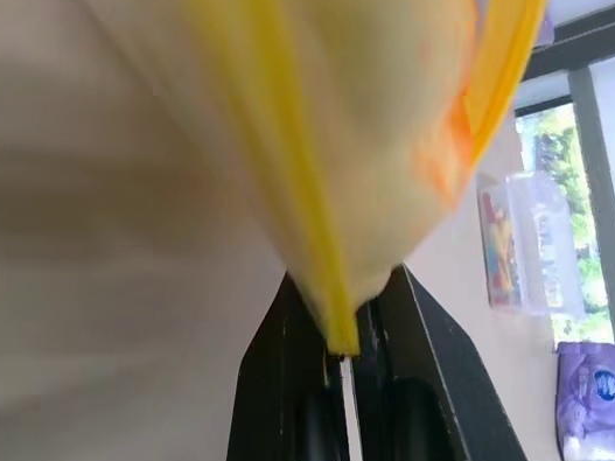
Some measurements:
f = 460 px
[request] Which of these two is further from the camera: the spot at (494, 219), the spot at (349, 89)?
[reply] spot at (494, 219)
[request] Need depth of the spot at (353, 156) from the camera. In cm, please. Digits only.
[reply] 7.0
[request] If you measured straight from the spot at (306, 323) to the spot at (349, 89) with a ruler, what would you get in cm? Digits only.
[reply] 3.6
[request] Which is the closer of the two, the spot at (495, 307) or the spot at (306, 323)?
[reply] spot at (306, 323)
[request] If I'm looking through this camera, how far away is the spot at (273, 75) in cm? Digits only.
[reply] 6.2
